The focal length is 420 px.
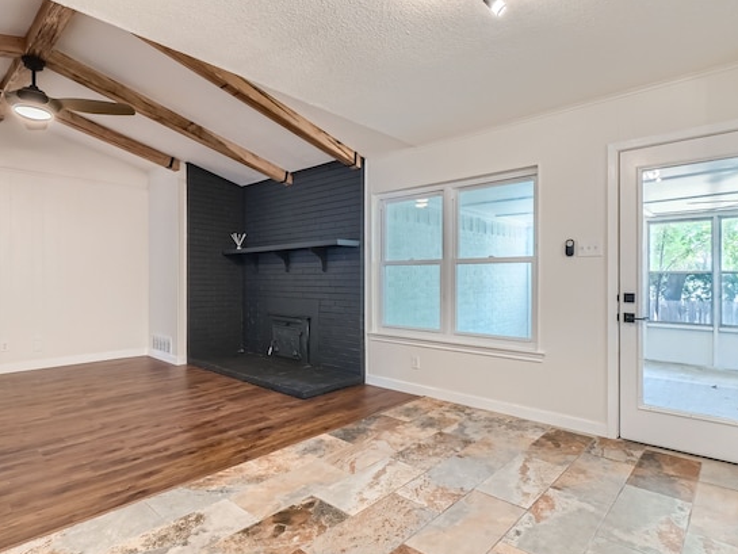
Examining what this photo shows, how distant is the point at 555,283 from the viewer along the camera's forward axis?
3368 millimetres

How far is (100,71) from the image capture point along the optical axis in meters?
4.27

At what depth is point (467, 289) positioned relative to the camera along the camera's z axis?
13.4 feet

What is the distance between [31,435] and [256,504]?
2386mm

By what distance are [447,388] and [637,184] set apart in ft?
7.94

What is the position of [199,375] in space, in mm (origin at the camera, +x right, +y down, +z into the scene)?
(-2133, 1251, 5427)

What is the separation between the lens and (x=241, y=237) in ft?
21.8

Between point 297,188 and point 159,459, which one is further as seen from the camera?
point 297,188

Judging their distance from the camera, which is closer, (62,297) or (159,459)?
(159,459)

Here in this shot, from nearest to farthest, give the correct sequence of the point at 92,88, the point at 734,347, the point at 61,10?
1. the point at 734,347
2. the point at 61,10
3. the point at 92,88

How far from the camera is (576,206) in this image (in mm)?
3239

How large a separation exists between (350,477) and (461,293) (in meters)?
2.16

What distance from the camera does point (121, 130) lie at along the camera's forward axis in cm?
560

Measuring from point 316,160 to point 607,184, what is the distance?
11.2 feet

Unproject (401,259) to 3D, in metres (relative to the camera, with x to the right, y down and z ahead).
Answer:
(0.37, -0.20, 4.69)

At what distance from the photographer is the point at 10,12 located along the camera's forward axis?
3.53 metres

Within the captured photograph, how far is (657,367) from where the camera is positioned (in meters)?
2.91

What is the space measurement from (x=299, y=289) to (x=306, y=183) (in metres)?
1.43

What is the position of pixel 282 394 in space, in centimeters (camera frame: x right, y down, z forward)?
(-91, 124, 448)

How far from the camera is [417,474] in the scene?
258cm

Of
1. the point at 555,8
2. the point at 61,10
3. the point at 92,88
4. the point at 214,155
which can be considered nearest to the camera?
the point at 555,8

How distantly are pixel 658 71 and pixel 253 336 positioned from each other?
231 inches
